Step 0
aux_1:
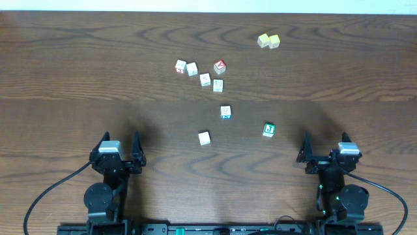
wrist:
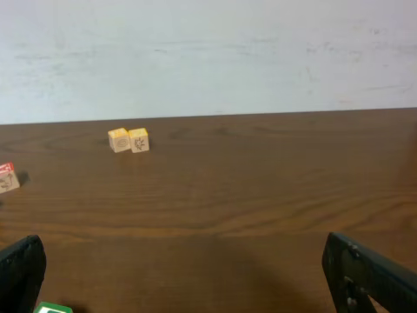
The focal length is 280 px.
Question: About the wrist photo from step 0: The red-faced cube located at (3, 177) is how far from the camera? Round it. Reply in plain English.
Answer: Somewhere near 15 inches.

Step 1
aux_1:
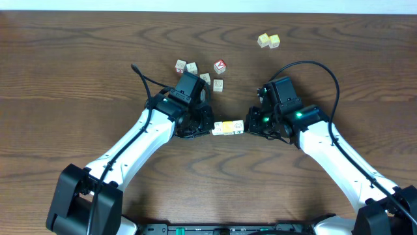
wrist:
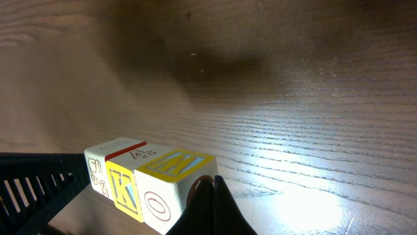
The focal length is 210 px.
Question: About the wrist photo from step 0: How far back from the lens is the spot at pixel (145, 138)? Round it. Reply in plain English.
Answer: 19 inches, roughly.

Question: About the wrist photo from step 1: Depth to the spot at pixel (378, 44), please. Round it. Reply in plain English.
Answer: I'd say 5 inches.

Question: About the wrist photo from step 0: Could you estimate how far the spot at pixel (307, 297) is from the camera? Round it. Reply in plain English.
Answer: 10 inches, roughly.

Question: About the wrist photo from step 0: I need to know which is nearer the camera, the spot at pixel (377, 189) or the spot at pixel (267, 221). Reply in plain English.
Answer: The spot at pixel (267, 221) is in front.

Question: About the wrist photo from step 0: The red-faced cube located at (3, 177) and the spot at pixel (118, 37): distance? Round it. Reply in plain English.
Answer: ~13 inches

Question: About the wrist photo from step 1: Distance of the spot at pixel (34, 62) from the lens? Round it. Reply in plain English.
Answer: The depth is 14 inches.

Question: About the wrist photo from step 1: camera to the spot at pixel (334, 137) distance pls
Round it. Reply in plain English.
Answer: Around 6 inches.

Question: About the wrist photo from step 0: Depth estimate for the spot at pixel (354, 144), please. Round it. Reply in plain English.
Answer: I'd estimate 20 inches.

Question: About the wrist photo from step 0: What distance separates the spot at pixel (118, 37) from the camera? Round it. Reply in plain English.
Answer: It's about 21 inches away.

